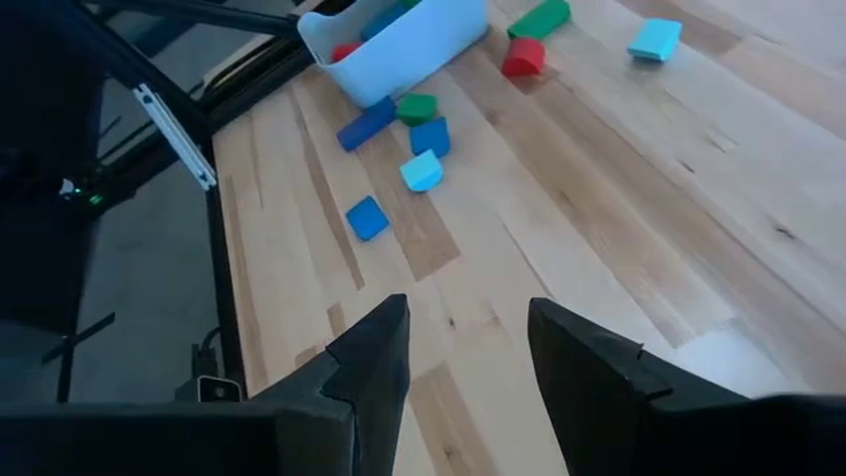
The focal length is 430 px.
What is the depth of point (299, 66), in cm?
60.9
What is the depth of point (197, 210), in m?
0.543
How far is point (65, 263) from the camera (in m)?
2.093
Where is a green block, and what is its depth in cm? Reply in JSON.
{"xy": [418, 106], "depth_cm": 44.6}
